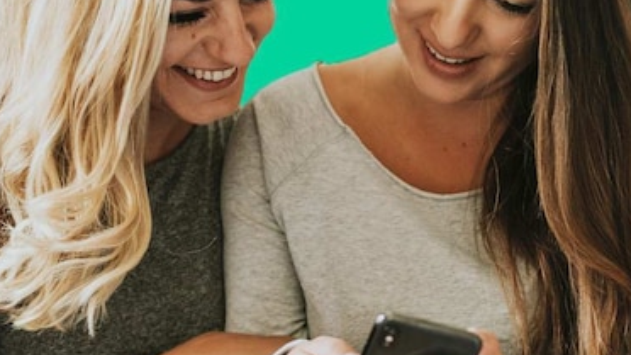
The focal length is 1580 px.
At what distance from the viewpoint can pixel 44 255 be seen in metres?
1.44

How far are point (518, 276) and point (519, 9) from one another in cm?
26

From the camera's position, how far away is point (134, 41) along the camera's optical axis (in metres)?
1.41

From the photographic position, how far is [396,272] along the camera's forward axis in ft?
5.06

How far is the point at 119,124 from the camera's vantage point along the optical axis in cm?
144

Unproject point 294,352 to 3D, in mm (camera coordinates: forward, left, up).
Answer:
(1367, 18, -151)

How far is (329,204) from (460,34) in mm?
224

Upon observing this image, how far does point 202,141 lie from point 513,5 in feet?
1.16

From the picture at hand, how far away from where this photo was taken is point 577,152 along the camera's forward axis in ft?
4.90

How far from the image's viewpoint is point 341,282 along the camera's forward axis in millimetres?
1547

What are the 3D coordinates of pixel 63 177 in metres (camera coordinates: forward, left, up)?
(1.47, 0.23, 0.00)

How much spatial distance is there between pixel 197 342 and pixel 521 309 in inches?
12.4

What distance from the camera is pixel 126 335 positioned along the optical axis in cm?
153

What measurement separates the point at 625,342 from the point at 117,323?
49 centimetres

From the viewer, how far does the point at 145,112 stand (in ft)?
4.88

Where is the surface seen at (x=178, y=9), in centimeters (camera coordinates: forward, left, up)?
(144, 12, 15)

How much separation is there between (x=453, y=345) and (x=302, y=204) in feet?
1.09

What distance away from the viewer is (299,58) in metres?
2.46
